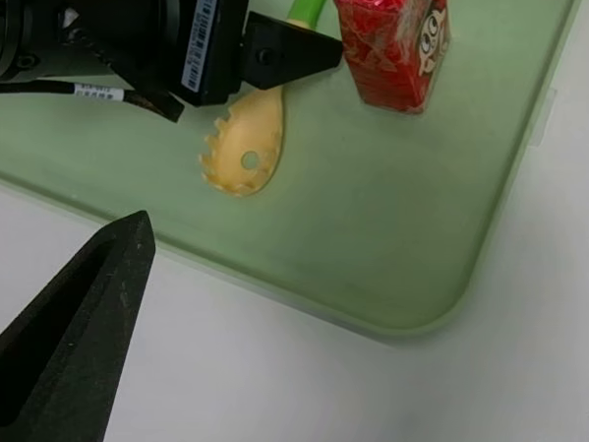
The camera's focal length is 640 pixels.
- Report the depth value at the point at (265, 349).
- Its depth is about 30.5 centimetres.
- Range to the red drink carton at (392, 9)?
- Maybe 23.8 centimetres.
- which of the point at (327, 339) and the point at (21, 203) does the camera see from farther away
- the point at (21, 203)
- If I'm looking through this camera, how far away is the point at (552, 373)?
- About 26.2 centimetres from the camera.
- Please give distance of the red drink carton at (392, 9) from the point at (21, 203).
- Best guess: 24.6 centimetres.
- From the viewpoint of this shot, is the point at (62, 397) under 4 centimetres away?
- No
- The point at (554, 196) — depth?
- It's 28.5 centimetres away.
